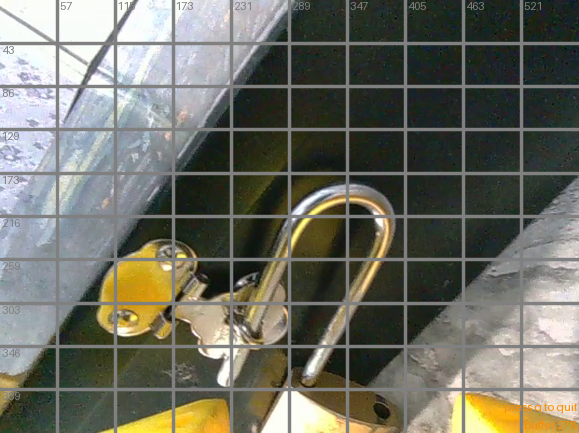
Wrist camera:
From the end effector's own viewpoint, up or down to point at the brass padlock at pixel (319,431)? Down.
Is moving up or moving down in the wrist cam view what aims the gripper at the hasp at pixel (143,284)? Up.
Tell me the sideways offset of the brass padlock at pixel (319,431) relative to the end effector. 0.6 cm to the left.
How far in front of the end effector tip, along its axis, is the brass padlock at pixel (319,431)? 0.7 cm.
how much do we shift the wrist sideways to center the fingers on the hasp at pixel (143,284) 3.9 cm to the left.
